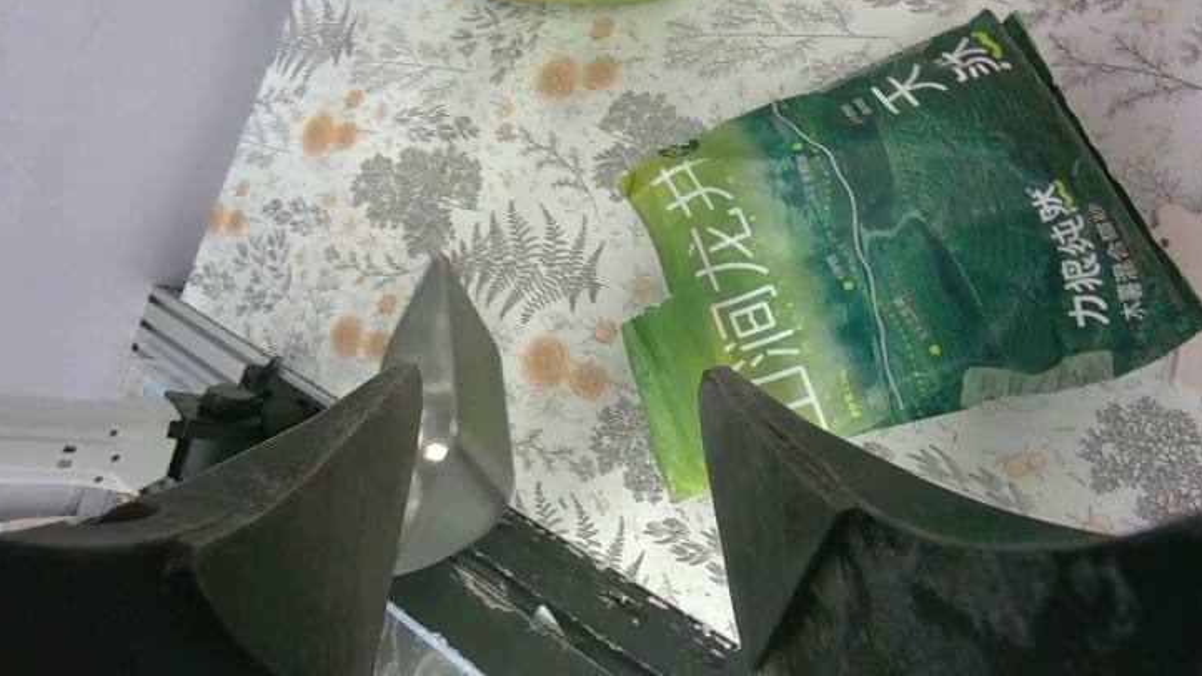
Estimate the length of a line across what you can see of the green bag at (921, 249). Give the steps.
True size: about 28.7 cm
Edges: (634, 371), (1106, 171)
Size in the image = sqrt((1106 - 634)^2 + (371 - 171)^2) = 513 px
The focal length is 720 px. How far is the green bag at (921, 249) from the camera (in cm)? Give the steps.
Depth = focal length * true size / size in the image = 720 * 28.7 / 513 = 40.3 cm
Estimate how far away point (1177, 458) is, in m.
0.377
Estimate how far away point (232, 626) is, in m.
0.065
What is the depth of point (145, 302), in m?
0.826
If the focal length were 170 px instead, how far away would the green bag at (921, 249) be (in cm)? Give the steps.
Depth = focal length * true size / size in the image = 170 * 28.7 / 513 = 9.5 cm
